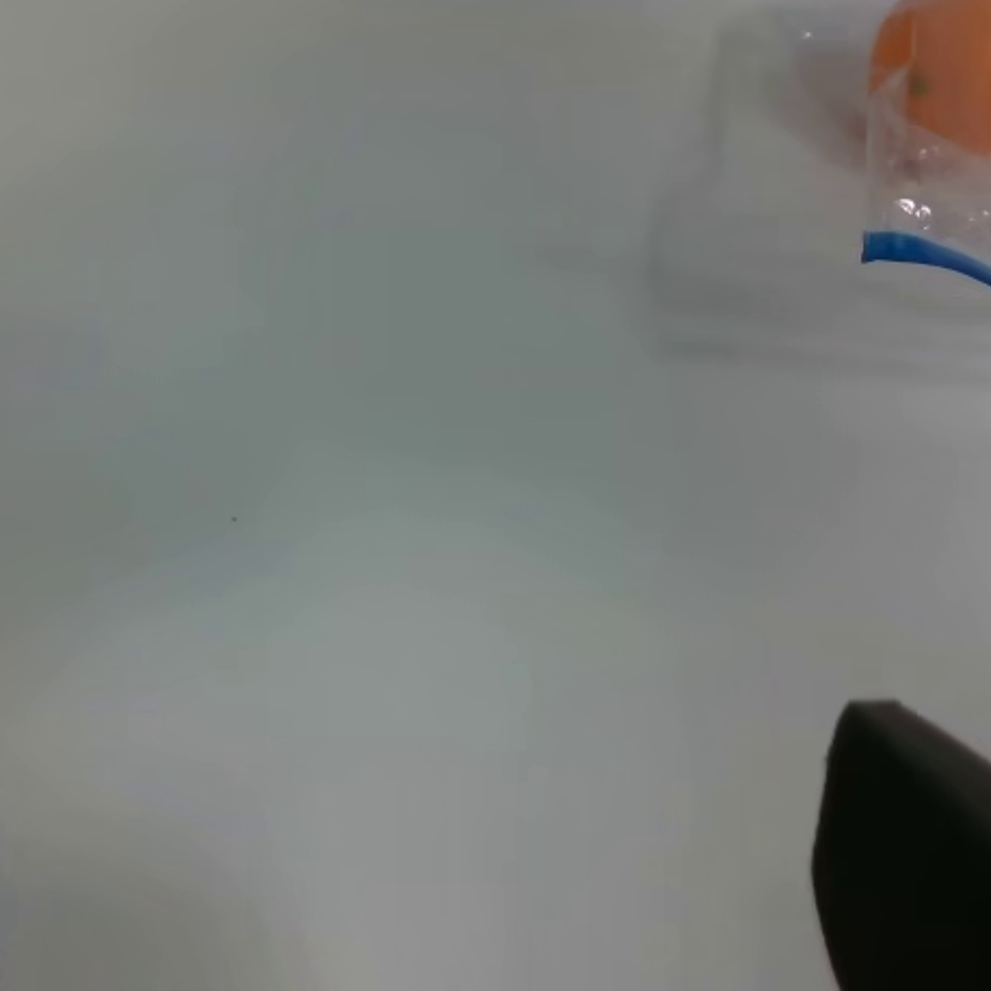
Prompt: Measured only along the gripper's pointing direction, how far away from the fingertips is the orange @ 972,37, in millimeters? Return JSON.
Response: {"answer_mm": 364}

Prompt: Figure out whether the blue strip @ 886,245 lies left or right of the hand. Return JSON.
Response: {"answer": "right"}

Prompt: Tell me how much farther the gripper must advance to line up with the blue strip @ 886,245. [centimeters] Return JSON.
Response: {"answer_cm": 35.7}

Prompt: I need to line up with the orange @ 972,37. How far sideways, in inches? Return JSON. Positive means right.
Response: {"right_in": 7.8}

